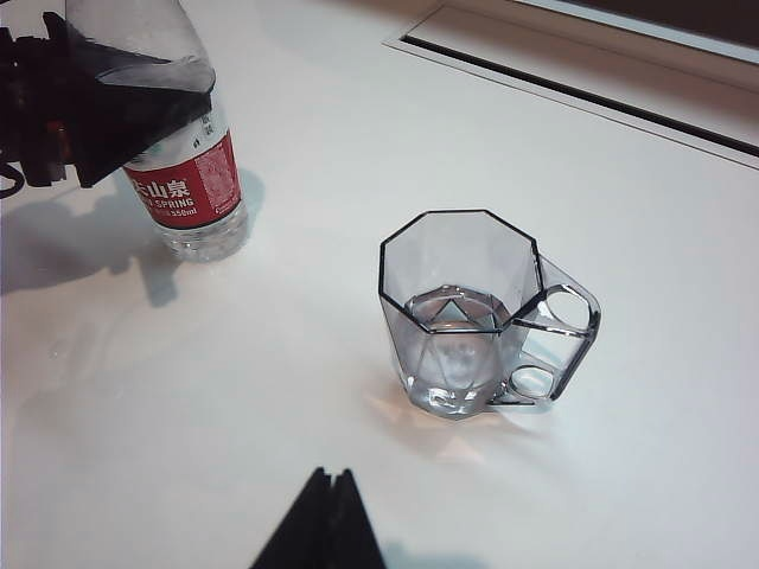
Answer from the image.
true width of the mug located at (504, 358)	9.4 cm
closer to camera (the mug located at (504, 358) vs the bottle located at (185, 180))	the mug
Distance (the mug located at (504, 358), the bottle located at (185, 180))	22.1 cm
